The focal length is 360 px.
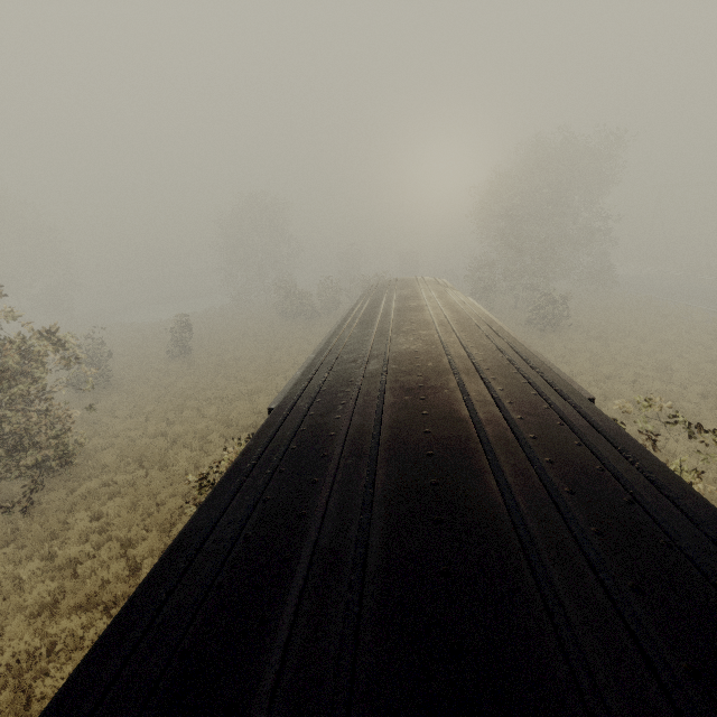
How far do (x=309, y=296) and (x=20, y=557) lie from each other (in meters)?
29.7

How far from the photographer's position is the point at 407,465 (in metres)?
2.55

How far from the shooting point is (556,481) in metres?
2.36

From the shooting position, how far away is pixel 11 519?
11.0 metres

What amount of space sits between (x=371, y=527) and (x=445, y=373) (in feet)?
8.26

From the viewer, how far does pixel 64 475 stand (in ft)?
41.4

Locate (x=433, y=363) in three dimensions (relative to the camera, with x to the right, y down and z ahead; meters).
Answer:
(0.96, 0.06, 4.60)

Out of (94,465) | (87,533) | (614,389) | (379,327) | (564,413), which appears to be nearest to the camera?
(564,413)

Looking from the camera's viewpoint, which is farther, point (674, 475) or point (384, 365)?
point (384, 365)

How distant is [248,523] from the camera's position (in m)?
2.33

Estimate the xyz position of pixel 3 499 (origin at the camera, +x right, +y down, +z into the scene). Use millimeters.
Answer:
(-12008, 4761, 12141)

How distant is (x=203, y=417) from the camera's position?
56.9 ft

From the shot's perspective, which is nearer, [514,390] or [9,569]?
[514,390]

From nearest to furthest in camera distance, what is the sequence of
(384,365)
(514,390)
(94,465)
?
(514,390) < (384,365) < (94,465)

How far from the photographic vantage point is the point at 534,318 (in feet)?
87.0

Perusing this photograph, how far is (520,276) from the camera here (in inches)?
1179

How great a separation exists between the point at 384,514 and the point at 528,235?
34.4 m

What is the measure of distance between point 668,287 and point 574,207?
51.4ft

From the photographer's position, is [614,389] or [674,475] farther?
[614,389]
